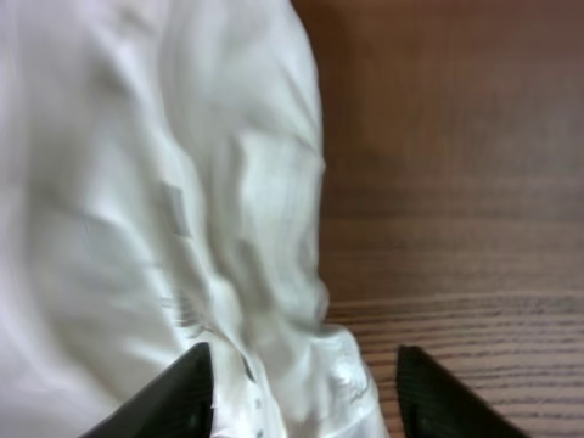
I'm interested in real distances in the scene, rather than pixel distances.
point <520, 253> → point <242, 382> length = 13 centimetres
point-to-point distance point <465, 97>–point <408, 191> = 4 centimetres
depth reading for point <520, 253> = 16 centimetres
distance from point <149, 338> to point <90, 62> = 11 centimetres
point <149, 338> depth from viewpoint = 17 centimetres
camera-to-point <465, 97> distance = 15 centimetres
depth of point <242, 382> = 17 centimetres
